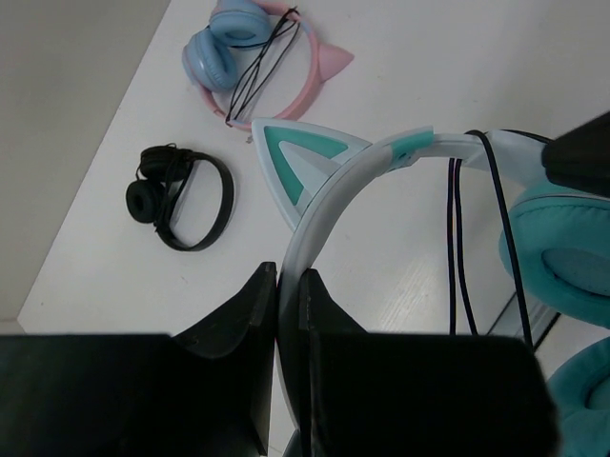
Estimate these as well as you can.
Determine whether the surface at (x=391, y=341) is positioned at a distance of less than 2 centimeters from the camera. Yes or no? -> no
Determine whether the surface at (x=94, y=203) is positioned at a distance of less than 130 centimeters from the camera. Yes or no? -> yes
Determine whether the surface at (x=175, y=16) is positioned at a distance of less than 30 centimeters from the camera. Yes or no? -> no
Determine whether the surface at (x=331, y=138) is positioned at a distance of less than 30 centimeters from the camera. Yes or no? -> yes
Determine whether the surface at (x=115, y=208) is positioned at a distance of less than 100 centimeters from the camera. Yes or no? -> yes
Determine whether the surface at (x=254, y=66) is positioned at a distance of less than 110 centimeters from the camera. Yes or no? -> yes
